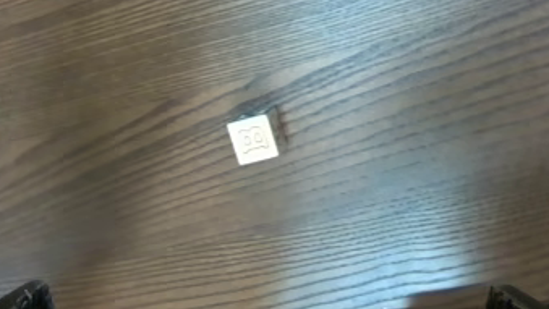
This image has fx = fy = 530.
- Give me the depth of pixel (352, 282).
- around 40.4 centimetres
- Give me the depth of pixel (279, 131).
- around 38.5 centimetres
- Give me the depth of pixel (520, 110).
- around 34.3 centimetres
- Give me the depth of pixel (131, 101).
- around 40.7 centimetres
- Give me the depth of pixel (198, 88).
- around 39.1 centimetres
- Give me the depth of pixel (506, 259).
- around 37.2 centimetres
